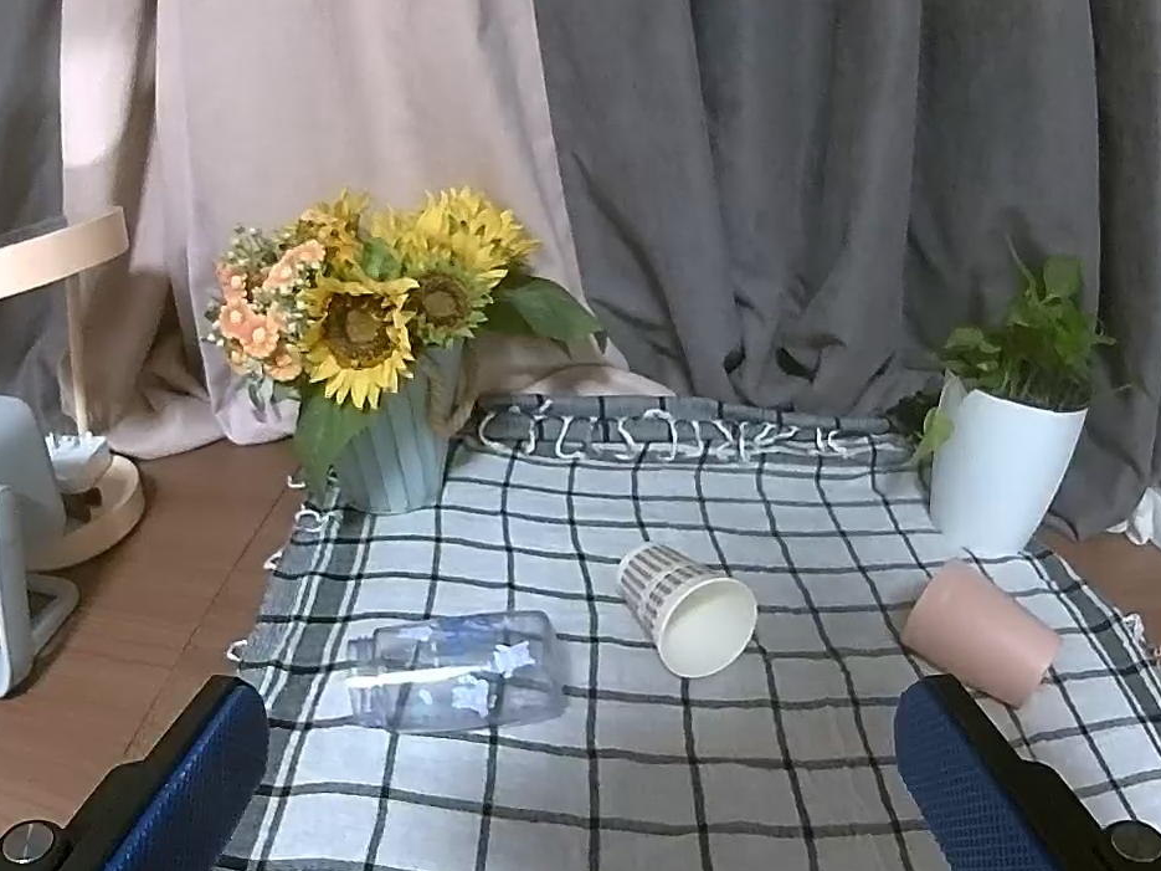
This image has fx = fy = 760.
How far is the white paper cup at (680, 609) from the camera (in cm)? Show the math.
True size ~ 6.3 cm
Opposite edges: (658, 654), (702, 566)
Apparent size = sqrt((702 - 658)**2 + (654 - 566)**2) = 98 px
Distance from the camera = focal length * true size / apparent size = 760 * 6.3 / 98 = 48.9 cm
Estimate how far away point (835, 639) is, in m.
0.529
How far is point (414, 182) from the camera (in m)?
0.665
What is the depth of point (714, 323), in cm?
72.5
